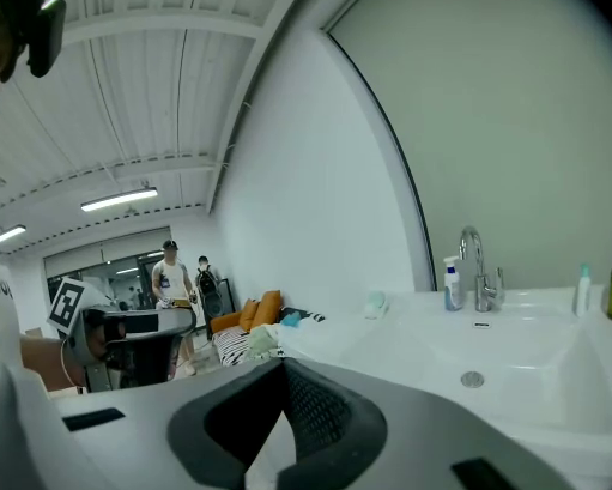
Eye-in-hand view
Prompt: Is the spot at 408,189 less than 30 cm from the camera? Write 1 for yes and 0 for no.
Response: 0

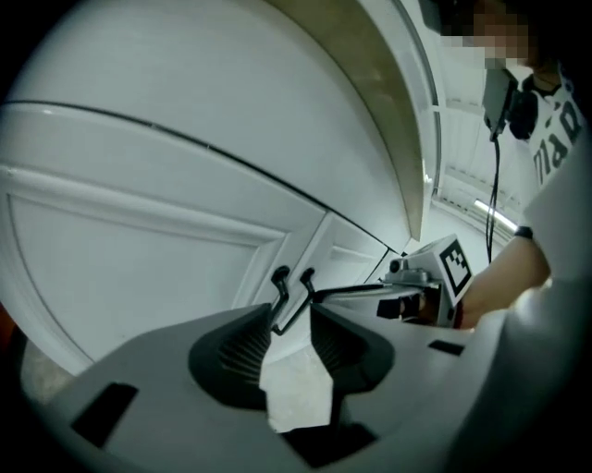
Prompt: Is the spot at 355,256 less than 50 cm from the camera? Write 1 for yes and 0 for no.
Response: 1

